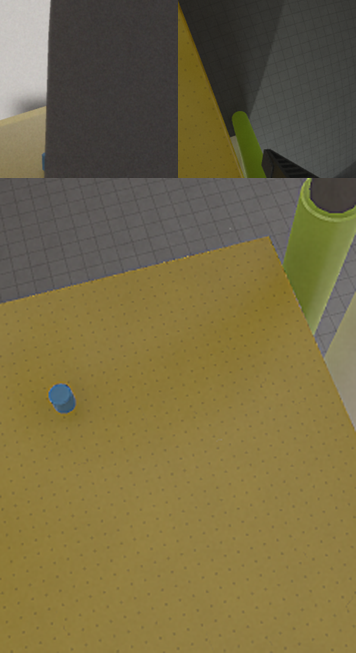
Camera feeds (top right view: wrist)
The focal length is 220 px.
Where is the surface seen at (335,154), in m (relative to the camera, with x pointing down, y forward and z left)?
(0.450, 1.479, -0.514)

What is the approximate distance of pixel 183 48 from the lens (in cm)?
23.4

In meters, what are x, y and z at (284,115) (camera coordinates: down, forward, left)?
(0.153, 1.273, -0.103)

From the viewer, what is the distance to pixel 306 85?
1.257 m

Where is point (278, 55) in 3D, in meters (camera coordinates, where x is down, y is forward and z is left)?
(-0.178, 1.161, -0.066)

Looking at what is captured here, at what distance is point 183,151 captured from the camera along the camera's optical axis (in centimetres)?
27.0

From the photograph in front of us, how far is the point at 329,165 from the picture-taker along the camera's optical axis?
1497mm

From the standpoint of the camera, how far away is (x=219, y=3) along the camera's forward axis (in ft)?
3.298

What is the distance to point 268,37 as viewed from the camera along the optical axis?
112.0 cm

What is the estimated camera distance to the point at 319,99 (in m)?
1.305

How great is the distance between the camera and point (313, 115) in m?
1.328

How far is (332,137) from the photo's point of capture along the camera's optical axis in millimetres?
1423
